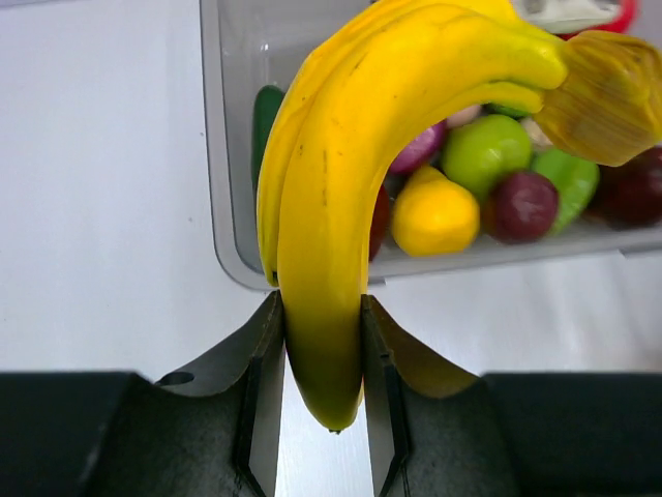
[request] what is distance of the spot at <411, 171> to the camera
[reply] The depth is 364 mm.
[request] Need to know the nearer one: the spot at <327, 368> or the spot at <224, 118>.
[reply] the spot at <327, 368>
[request] How far back from the lens is the spot at <297, 397>?
[reply] 368 mm or so.
[request] what is distance of the spot at <91, 211> to the camera
[reply] It's 405 mm away.
[request] How far from the spot at <541, 283> is the spot at <614, 302>?
[reply] ~71 mm
